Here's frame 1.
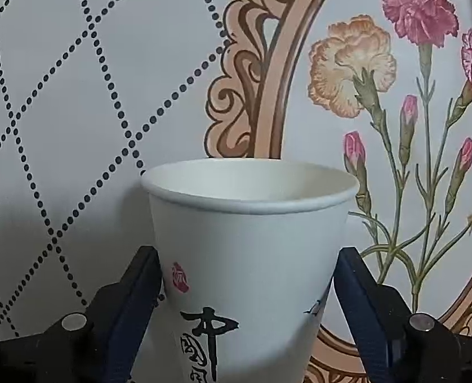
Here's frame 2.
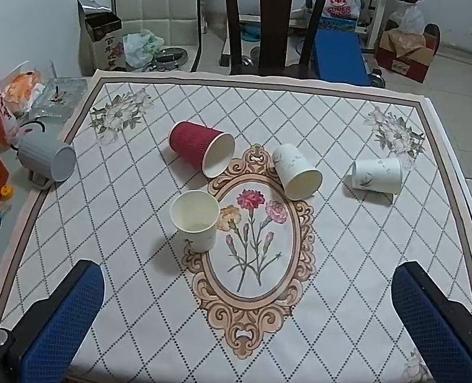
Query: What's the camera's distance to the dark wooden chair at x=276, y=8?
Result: 1.266 m
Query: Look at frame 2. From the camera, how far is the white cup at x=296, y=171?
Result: 0.594 m
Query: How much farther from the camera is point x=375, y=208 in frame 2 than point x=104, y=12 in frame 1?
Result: 0.480 m
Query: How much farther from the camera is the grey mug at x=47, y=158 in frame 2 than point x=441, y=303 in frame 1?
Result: 0.426 m
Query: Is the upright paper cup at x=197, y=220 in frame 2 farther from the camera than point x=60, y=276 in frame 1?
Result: Yes
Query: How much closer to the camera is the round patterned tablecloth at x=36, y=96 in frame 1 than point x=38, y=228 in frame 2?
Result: 0.438 m
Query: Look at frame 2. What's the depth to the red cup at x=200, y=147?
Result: 0.613 m
